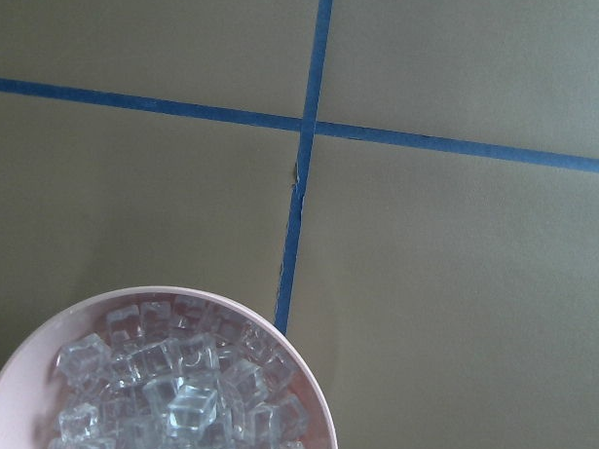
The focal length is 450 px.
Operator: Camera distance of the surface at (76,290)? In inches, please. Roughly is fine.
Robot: 14 inches
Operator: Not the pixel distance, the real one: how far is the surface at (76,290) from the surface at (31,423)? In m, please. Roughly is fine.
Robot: 0.10 metres
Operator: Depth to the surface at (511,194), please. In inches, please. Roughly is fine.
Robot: 13 inches
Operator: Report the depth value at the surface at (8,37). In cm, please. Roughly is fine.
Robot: 34 centimetres
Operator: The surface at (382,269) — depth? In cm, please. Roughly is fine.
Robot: 34 centimetres
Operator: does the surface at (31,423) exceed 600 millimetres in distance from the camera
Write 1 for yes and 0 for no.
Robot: 0
